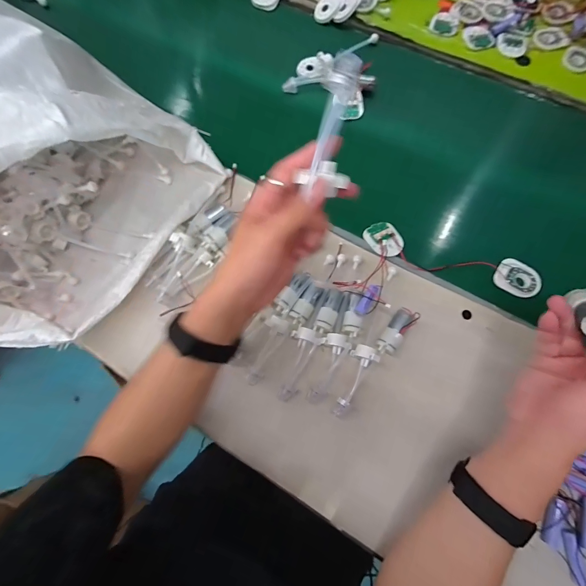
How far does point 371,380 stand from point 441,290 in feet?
0.52

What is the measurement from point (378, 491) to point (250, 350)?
22.7 cm

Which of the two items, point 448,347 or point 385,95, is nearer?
point 448,347

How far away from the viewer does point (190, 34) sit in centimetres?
112.2

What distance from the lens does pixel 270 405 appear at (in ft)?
1.35

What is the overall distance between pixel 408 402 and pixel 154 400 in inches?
11.71

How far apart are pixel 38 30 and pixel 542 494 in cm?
71.8

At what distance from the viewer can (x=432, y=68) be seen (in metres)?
0.59

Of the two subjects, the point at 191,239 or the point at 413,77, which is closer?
the point at 191,239

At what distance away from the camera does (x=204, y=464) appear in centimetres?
52.3

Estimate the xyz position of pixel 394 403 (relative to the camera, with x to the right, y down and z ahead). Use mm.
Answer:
(129, 140, 399)

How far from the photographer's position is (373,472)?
376mm

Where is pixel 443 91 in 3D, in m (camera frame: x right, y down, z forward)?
(0.281, -0.375, 0.586)

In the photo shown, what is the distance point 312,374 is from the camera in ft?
1.36

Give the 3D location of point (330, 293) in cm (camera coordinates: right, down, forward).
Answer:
(5.2, 0.1, 43.6)

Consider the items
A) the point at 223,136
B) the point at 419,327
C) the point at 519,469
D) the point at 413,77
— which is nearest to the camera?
the point at 519,469

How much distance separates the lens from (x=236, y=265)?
24.6 cm

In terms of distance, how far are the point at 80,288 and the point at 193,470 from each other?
350mm

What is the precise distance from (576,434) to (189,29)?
1.46 meters

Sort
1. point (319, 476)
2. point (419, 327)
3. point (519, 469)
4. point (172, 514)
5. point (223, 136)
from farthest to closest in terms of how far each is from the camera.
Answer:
point (223, 136) → point (172, 514) → point (419, 327) → point (319, 476) → point (519, 469)

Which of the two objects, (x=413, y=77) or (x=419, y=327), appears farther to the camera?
(x=413, y=77)

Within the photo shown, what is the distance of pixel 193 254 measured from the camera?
455 mm

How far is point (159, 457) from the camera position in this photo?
35.0 centimetres
